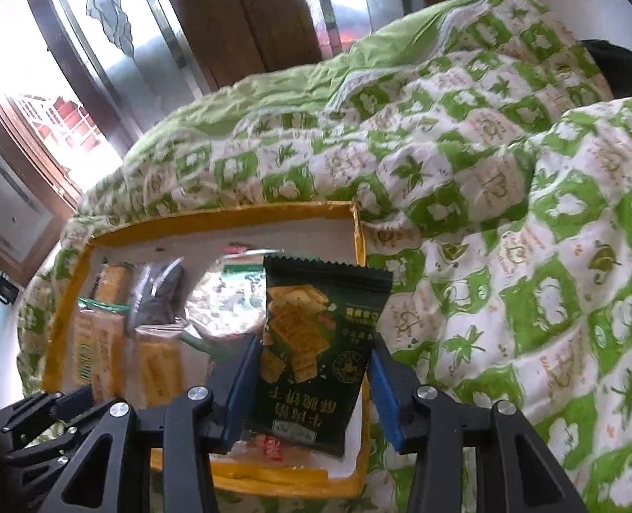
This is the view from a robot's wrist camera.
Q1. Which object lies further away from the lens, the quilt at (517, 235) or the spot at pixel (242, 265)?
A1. spot at pixel (242, 265)

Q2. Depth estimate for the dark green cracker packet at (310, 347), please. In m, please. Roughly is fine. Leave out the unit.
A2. 0.11

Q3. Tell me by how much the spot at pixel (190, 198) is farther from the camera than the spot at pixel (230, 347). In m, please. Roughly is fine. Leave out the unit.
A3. 0.09

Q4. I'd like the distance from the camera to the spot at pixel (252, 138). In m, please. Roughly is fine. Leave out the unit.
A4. 0.26

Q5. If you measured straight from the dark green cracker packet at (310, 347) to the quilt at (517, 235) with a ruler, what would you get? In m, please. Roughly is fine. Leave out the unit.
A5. 0.14

